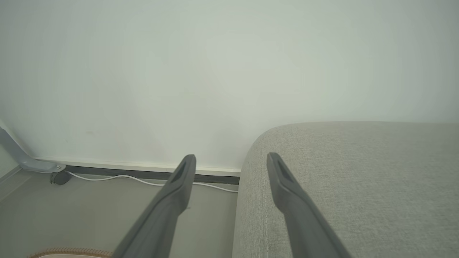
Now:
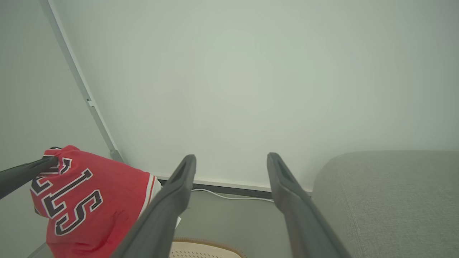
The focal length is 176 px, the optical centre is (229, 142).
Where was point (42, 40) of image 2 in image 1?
out of view
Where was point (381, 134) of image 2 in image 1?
[324, 104]
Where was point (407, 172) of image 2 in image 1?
[349, 150]
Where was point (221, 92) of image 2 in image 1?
[121, 41]
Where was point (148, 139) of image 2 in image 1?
[40, 112]
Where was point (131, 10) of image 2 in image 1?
out of view
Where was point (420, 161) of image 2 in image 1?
[366, 135]
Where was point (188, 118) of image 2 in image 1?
[84, 80]
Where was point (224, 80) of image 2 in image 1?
[122, 20]
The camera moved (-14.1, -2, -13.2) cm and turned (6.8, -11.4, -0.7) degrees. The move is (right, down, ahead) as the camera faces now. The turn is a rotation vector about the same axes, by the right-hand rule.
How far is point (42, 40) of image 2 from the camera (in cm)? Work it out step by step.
Same point in image 1: out of view, so can't triangulate
Estimated depth ~ 61.7 cm
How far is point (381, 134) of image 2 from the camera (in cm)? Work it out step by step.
Same point in image 1: (324, 104)
Lens distortion: small
Without the rotation = (324, 104) rotated by (-6.8, 11.4, 0.7) degrees = (373, 123)
Disparity in y = 123 - 134 = -11 px
Pixels from centre = 123 - 142 = -19 px
Depth = (focal length * move down - pixels from centre * move ahead) / disparity = (176 * (-2) - (-19) * (-13.2)) / (-11) = (-352 - 250.8) / (-11) = -602.8 / (-11) = 54.8 cm
